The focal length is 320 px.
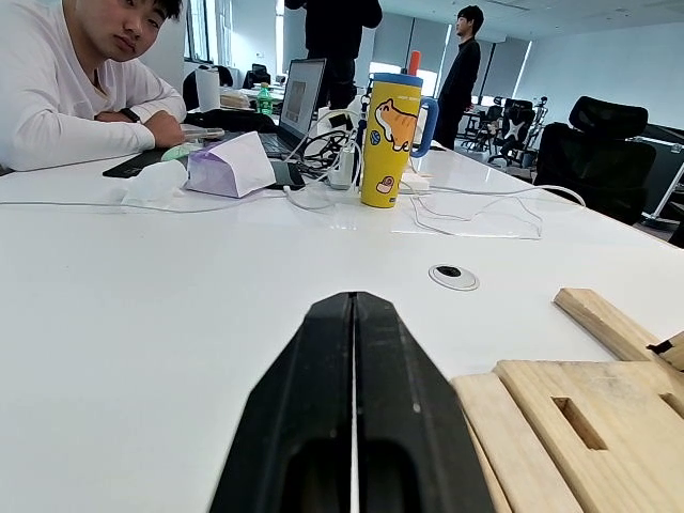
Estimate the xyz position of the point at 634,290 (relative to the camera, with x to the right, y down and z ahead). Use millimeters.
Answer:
(366, 13, 416)

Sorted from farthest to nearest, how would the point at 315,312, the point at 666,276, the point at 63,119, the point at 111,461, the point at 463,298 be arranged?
the point at 63,119 > the point at 666,276 > the point at 463,298 > the point at 111,461 > the point at 315,312

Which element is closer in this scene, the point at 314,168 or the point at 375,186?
the point at 375,186

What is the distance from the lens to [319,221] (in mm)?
497

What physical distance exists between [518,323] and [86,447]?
0.341 m

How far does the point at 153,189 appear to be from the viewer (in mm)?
463

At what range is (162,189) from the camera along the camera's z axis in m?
0.470

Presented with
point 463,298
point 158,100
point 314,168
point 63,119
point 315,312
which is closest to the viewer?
point 315,312

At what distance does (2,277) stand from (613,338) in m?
0.548

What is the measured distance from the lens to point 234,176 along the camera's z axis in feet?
1.719

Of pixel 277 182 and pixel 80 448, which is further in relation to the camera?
pixel 277 182

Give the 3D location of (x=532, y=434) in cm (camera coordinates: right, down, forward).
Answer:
(10.3, 8.6, 18.2)

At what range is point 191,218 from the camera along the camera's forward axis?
0.449m

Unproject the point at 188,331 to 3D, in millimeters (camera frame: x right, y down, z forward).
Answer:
(-125, 40, 253)

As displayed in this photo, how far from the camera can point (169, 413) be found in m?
0.191

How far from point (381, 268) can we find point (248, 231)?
0.186 meters

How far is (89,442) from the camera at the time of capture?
17.1 cm

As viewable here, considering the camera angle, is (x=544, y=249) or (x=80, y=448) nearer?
(x=80, y=448)

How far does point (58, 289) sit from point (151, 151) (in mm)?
597

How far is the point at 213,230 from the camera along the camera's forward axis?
42.2cm

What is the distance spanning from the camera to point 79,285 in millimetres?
287

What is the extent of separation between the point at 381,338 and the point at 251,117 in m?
1.275

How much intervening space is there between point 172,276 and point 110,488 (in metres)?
0.204
